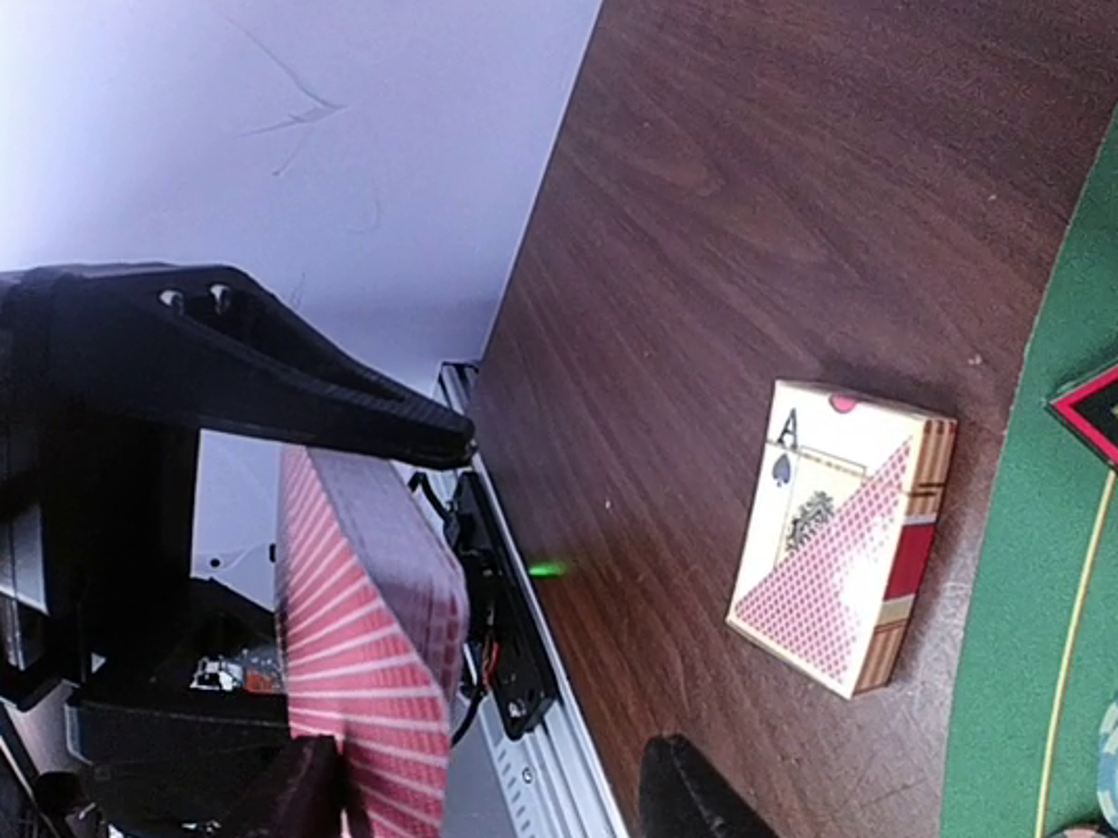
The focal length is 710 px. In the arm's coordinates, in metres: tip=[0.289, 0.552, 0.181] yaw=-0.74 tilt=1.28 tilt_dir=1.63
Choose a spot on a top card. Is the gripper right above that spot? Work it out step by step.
Top card: at (1102, 410)
Spot straight below the gripper: (1020, 652)
Gap right in the image ≈ 0.040 m
Gap up in the image ≈ 0.057 m
Image right, in the arm's axes = (cos(yaw), sin(yaw)) = (cos(-0.74), sin(-0.74)) = (0.738, -0.674)
Image up, in the arm's axes = (-sin(yaw), cos(yaw)) = (0.674, 0.738)
Move = gap right · image right + gap up · image up = 0.040 · (0.738, -0.674) + 0.057 · (0.674, 0.738) = (0.068, 0.015) m
New position = tip + move = (0.289, 0.552) + (0.068, 0.015) = (0.357, 0.567) m
Length of the move = √(0.068² + 0.015²) = 0.070 m
Lined up (within 0.02 m)? 0.070 ≥ 0.02, so no
